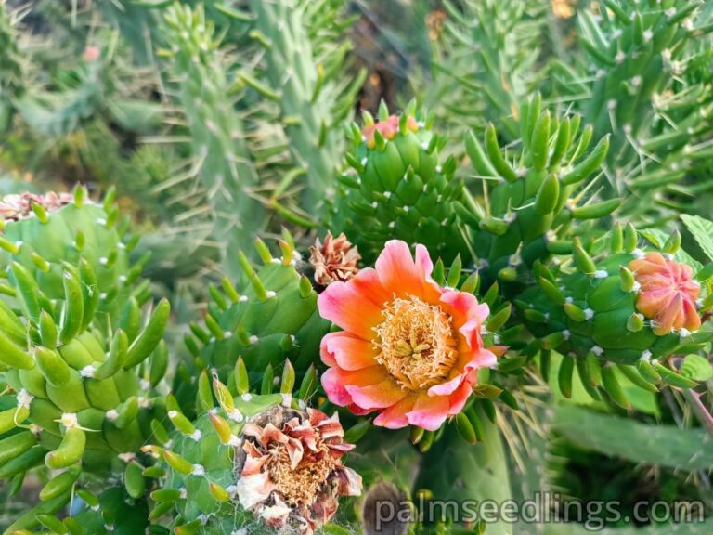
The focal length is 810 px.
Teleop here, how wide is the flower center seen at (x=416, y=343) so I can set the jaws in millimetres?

Somewhere near 29 millimeters.

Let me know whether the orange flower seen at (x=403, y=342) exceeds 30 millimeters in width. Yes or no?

Yes

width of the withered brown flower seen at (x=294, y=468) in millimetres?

37 millimeters or so.

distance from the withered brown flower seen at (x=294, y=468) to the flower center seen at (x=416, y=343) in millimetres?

Best guess: 54 millimeters.

